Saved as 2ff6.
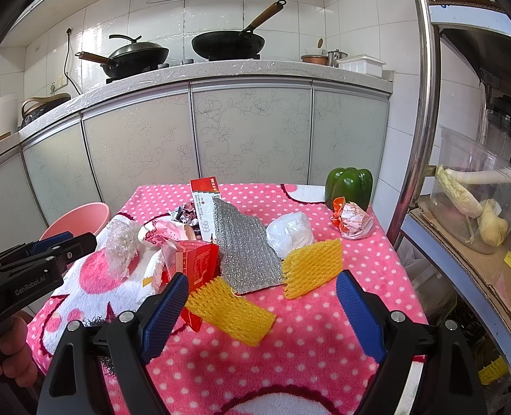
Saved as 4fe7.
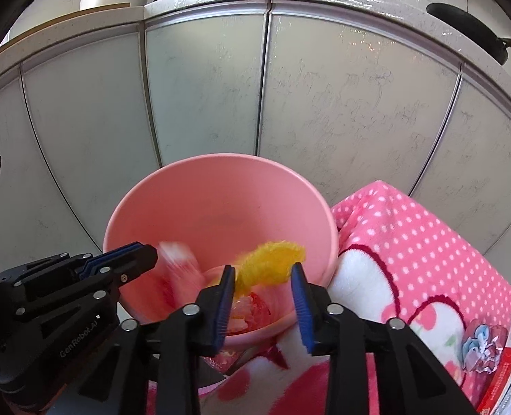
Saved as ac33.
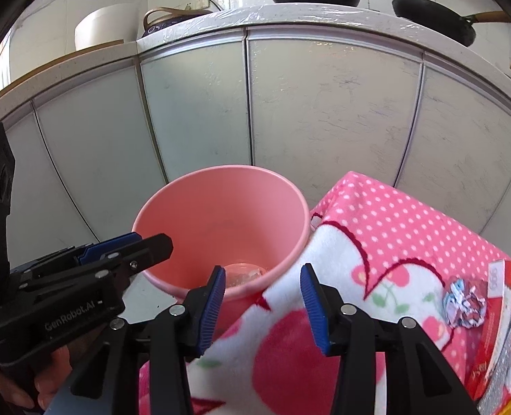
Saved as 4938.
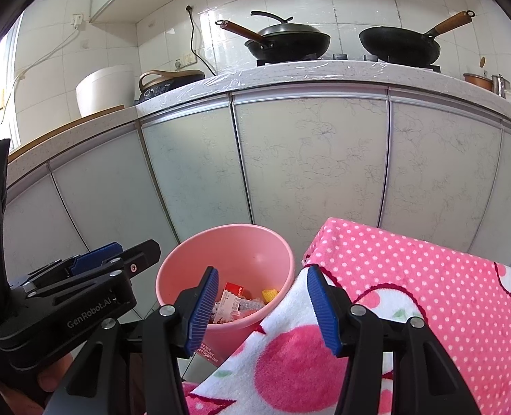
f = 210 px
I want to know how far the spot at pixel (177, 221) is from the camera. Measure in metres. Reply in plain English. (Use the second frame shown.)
Estimated at 0.279 m.
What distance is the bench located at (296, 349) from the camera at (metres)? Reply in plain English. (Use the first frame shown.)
Depth: 0.162 m.
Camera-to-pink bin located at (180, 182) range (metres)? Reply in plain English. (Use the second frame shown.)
It's 0.256 m away.
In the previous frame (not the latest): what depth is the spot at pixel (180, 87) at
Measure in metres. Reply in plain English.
It's about 0.500 m away.
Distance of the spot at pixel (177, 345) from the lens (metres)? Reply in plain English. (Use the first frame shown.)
The camera is 0.165 m from the spot at pixel (177, 345).
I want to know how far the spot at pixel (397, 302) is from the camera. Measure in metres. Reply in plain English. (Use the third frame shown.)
That's 0.150 m.
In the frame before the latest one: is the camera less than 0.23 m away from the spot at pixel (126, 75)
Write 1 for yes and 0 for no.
0
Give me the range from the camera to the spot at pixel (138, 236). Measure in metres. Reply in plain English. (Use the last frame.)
Approximately 0.676 m.
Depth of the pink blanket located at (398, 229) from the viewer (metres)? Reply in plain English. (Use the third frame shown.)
0.212 m.
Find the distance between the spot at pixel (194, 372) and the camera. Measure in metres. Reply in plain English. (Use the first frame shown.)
I'd say 0.141 m.
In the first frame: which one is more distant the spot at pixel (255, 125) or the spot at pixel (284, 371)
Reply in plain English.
It's the spot at pixel (255, 125).
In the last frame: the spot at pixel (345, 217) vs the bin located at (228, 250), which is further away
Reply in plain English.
Farther: the spot at pixel (345, 217)
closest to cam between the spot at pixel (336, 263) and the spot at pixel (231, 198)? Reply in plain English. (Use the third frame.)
Should be the spot at pixel (336, 263).
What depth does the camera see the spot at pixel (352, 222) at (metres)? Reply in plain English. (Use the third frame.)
0.223 m, roughly.
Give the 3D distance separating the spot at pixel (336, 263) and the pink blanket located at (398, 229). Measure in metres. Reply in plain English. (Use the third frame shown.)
That's roughly 0.103 m.
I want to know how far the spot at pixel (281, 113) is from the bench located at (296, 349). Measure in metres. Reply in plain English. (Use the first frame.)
About 0.643 m apart.
